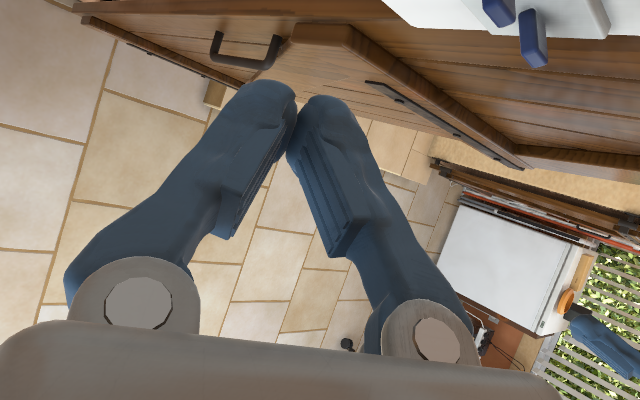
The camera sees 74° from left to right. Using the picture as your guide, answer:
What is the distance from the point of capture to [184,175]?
0.276ft

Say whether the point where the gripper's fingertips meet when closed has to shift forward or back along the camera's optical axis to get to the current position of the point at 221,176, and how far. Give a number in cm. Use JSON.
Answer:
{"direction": "back", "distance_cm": 3.5}

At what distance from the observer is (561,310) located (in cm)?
261.9

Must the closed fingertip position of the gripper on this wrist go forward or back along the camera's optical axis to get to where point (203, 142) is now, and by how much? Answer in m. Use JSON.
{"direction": "back", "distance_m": 0.027}

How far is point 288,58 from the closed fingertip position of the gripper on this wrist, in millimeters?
503

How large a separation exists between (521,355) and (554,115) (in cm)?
329.7

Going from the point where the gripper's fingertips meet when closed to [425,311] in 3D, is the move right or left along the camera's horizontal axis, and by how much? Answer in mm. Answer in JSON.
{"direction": "right", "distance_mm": 28}

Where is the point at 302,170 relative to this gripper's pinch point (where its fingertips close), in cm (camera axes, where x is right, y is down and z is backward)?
(0.3, 1.5, 0.8)

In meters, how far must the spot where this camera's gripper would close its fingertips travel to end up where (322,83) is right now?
0.605

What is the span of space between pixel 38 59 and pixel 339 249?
1.475 meters

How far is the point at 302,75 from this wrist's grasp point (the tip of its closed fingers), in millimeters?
599

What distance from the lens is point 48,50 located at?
4.113 feet

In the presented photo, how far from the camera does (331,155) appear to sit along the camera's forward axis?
0.102 meters

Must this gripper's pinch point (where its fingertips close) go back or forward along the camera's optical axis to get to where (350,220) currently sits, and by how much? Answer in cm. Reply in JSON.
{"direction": "back", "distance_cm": 2.8}

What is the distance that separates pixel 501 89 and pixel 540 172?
1806 mm

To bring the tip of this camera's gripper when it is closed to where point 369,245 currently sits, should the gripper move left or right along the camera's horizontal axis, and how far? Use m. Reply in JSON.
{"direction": "right", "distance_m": 0.019}

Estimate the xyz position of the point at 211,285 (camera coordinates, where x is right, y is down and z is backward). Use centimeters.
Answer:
(-48.8, 38.5, -191.5)

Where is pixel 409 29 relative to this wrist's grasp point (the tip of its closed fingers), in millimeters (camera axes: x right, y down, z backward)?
(88, -129, -258)

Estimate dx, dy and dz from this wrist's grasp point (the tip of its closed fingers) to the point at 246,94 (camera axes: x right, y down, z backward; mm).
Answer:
(-10, -2, 18)

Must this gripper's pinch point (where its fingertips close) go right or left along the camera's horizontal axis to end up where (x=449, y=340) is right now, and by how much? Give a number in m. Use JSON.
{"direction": "right", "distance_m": 0.031}
